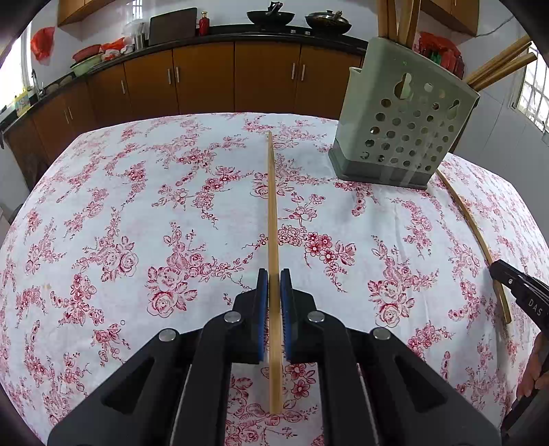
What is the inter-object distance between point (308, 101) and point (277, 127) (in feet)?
3.70

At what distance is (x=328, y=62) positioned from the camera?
0.95m

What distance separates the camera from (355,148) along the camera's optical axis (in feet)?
0.58

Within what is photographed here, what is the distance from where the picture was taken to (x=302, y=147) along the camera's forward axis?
0.758 ft

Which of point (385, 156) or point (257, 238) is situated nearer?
point (257, 238)

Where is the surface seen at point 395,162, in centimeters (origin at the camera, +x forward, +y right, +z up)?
(18.5, 12.4, 6.2)

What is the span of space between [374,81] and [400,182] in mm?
122

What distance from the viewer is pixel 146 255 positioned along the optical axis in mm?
131

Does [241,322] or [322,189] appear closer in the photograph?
[241,322]

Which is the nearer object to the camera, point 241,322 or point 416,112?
point 241,322

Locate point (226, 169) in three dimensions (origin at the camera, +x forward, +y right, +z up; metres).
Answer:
(0.196, -0.046, 0.052)

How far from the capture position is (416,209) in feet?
0.61

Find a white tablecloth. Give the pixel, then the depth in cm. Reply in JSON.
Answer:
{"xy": [137, 213], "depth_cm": 15.4}

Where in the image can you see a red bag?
(43, 43)

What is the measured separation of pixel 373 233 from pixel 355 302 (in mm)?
63

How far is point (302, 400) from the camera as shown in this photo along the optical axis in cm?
8.3

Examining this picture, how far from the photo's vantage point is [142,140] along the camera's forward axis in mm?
227

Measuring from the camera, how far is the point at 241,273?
0.13 metres

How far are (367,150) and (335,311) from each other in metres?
0.14
